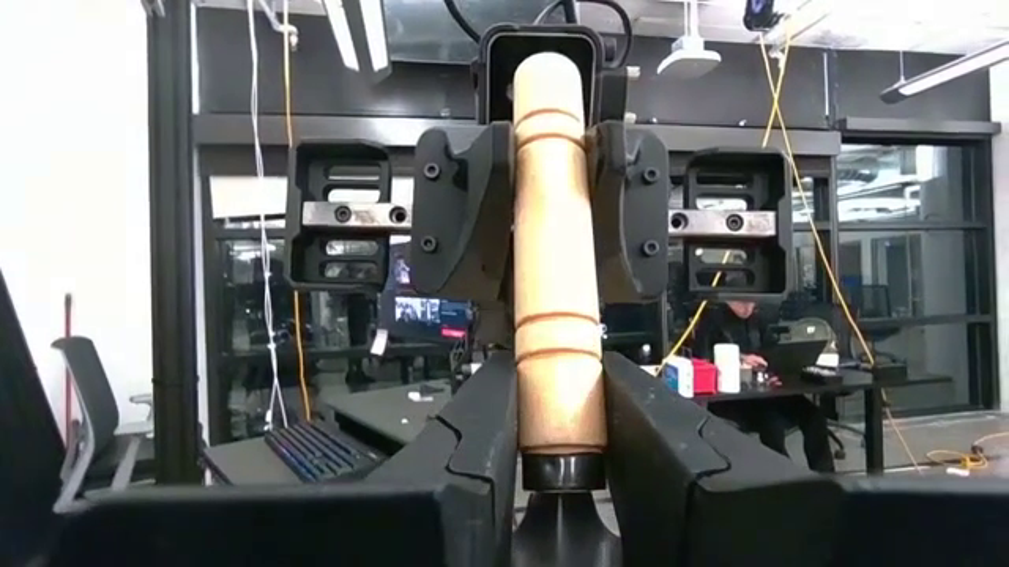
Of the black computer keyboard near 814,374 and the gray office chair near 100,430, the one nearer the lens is the gray office chair.
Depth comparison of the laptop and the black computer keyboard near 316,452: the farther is the laptop.
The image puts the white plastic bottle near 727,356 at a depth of 240.9 centimetres.
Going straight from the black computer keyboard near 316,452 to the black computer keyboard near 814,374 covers 245.2 centimetres.
